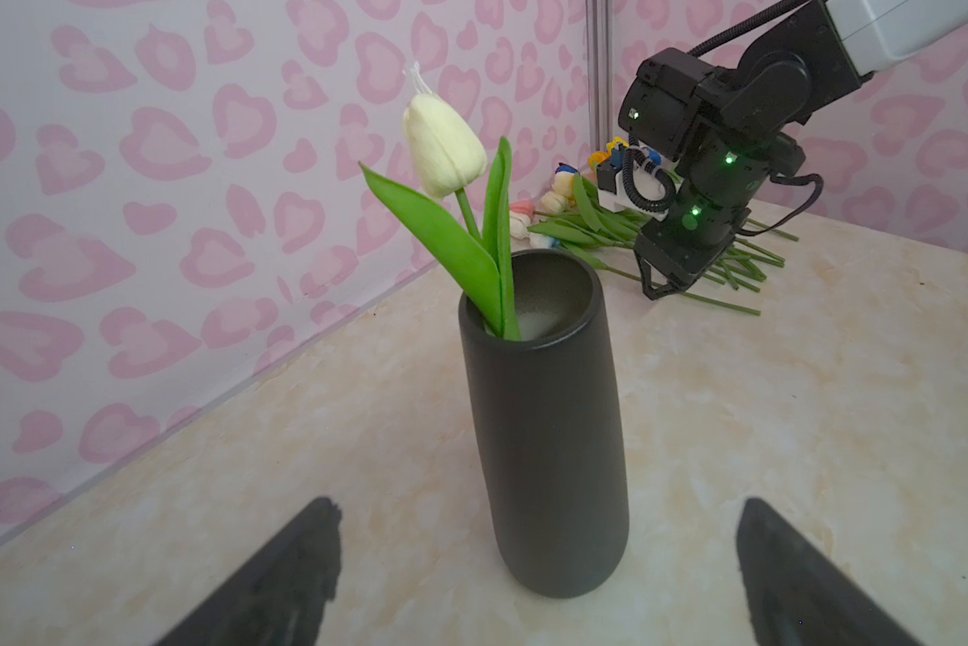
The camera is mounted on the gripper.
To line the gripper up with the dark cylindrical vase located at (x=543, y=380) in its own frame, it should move 0.7 centimetres right and 4.3 centimetres down.
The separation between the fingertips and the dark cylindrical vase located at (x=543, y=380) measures 10.4 centimetres.
